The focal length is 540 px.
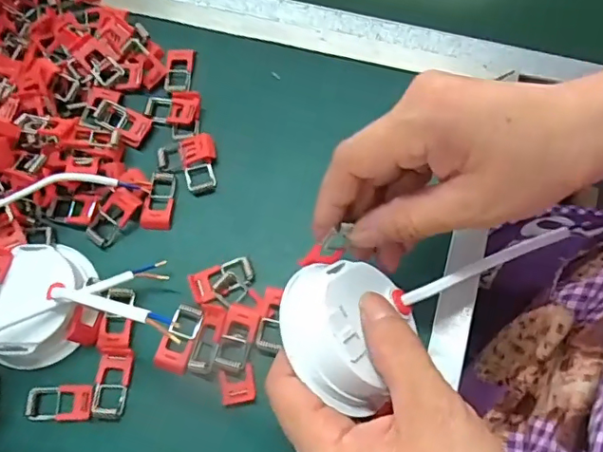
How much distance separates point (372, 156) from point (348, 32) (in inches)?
7.49

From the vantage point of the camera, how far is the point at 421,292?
25.9 centimetres

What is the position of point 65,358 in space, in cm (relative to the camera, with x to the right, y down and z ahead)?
(-13.2, 7.4, 30.6)

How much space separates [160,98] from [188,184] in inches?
2.71

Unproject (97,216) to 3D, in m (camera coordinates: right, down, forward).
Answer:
(-0.125, -0.005, 0.333)

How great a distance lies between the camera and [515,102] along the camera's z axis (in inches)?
8.39

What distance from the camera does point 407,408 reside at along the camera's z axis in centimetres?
20.6

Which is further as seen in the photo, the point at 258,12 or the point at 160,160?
the point at 258,12

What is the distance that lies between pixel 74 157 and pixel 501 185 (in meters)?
0.253

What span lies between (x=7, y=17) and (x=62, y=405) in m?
0.266

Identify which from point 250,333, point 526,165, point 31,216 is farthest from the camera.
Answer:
point 31,216

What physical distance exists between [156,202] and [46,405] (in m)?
0.130

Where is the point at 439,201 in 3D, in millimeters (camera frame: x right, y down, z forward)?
(58, -10, 230)

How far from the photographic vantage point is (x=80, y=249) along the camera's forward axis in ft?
1.082

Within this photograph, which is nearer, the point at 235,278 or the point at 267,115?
the point at 235,278

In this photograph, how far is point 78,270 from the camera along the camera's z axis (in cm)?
31.6

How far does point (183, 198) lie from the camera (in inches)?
13.41

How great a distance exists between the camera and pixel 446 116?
0.211 m

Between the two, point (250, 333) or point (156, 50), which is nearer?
point (250, 333)

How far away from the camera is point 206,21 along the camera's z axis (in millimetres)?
390

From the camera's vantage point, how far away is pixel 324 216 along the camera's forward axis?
0.811 ft

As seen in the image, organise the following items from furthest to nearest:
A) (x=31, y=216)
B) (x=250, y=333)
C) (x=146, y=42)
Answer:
(x=146, y=42)
(x=31, y=216)
(x=250, y=333)

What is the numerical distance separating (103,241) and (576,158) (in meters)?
0.259
